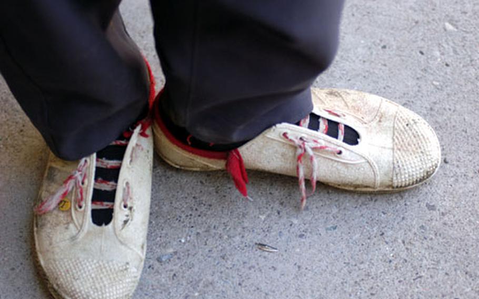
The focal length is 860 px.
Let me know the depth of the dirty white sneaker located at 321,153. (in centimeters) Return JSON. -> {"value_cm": 84.7}
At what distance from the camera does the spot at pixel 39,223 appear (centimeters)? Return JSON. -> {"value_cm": 82.4}
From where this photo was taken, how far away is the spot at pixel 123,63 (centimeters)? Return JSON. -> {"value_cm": 74.8}
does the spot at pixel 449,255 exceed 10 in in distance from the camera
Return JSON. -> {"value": true}
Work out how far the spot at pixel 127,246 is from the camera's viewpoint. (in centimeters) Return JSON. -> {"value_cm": 80.6}
